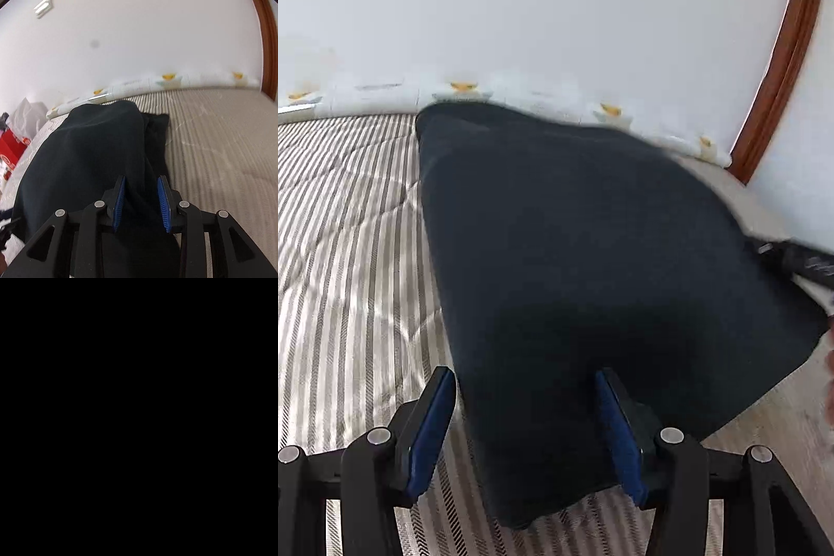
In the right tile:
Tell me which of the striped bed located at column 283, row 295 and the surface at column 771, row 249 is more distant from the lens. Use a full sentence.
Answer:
From the camera's viewpoint, the farther of the striped bed located at column 283, row 295 and the surface at column 771, row 249 is the surface at column 771, row 249.
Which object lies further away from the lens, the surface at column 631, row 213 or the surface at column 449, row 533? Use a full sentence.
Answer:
Depth comparison of the surface at column 631, row 213 and the surface at column 449, row 533: the farther is the surface at column 631, row 213.
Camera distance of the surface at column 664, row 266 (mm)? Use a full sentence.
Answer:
The surface at column 664, row 266 sits 174 mm from the camera.
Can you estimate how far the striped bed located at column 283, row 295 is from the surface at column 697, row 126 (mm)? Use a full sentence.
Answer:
Between the surface at column 697, row 126 and the striped bed located at column 283, row 295, the distance is 743 mm.
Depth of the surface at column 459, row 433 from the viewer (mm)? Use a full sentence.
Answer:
The picture puts the surface at column 459, row 433 at a depth of 135 mm.
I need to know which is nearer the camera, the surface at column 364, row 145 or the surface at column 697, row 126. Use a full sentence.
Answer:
Between the surface at column 364, row 145 and the surface at column 697, row 126, the lens is nearest to the surface at column 364, row 145.
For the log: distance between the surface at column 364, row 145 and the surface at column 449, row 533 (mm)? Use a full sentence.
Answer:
Between the surface at column 364, row 145 and the surface at column 449, row 533, the distance is 368 mm.
